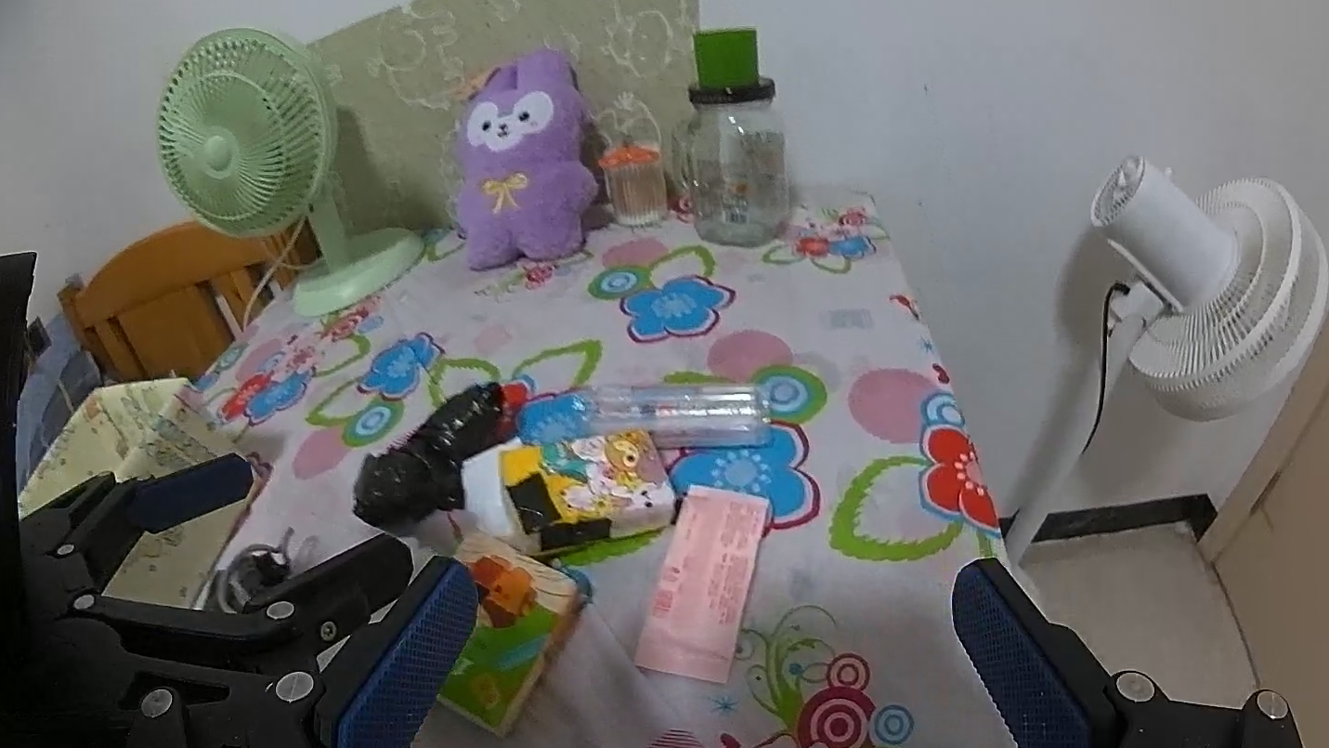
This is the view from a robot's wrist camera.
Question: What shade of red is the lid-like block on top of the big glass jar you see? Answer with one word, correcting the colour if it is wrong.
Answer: Green

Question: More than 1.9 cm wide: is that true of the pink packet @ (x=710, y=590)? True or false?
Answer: True.

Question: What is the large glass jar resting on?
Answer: The glass jar is on the table covered with a flowery cloth.

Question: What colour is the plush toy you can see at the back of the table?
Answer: The plush toy is purple.

